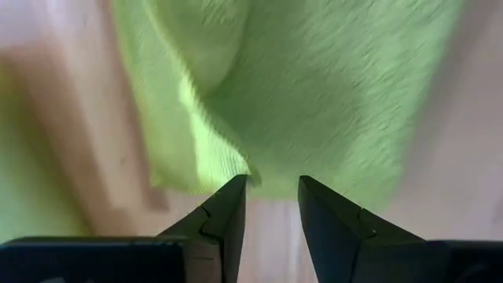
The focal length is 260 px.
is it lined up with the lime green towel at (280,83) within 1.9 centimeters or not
No.
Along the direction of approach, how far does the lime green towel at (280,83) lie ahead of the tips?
Looks like 3 centimeters.
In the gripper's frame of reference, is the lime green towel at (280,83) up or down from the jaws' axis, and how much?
Go 4 centimeters up.
